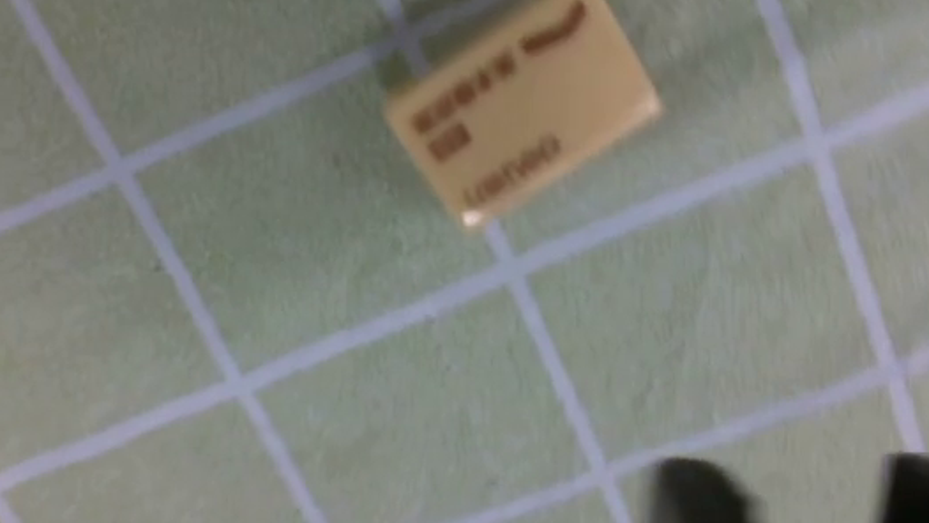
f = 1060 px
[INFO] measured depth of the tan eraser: 0.15 metres.
